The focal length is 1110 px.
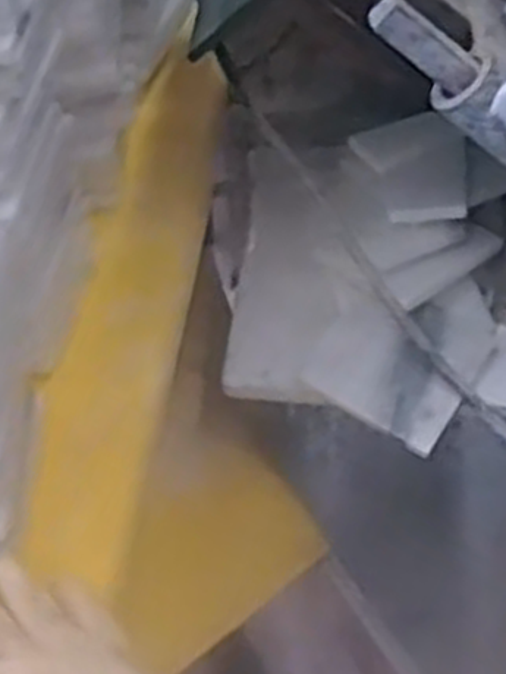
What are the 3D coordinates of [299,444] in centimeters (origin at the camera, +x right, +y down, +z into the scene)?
(6.4, 14.7, 158.5)

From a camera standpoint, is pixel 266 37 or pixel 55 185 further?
pixel 266 37

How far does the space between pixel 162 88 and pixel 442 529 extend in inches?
33.30

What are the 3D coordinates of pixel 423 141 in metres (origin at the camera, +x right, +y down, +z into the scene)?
(0.128, -0.147, 0.838)

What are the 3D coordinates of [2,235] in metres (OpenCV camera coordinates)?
(-0.127, -0.051, 0.555)

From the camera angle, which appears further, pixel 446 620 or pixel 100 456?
pixel 446 620

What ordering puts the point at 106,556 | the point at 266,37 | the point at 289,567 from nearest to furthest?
1. the point at 106,556
2. the point at 289,567
3. the point at 266,37

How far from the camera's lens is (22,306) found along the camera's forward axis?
61.4cm

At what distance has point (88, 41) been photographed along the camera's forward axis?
0.685m

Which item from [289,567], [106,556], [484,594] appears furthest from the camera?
[484,594]

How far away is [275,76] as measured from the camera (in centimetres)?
87.7

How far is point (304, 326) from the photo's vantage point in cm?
80.7

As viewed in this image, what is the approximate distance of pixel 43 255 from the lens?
2.122ft

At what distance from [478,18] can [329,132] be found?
1.020 feet

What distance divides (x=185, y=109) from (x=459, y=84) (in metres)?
0.337

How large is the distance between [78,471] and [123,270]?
0.157 m

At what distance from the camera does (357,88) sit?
88.8 cm

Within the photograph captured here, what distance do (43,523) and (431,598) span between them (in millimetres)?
978

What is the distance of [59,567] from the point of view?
0.637 meters

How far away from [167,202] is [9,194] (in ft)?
0.816

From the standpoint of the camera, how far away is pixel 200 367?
0.936 meters

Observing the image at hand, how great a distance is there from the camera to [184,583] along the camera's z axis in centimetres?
69.9
